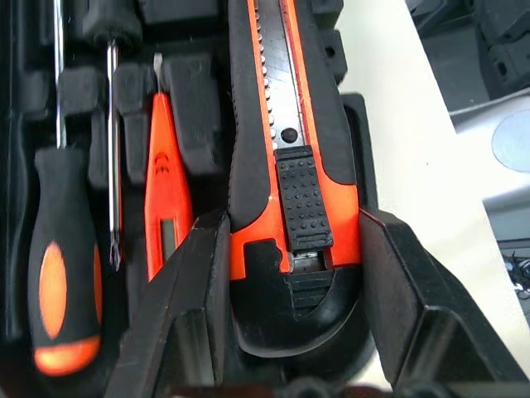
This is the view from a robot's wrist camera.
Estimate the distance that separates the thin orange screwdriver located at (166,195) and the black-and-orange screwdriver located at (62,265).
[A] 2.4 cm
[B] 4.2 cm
B
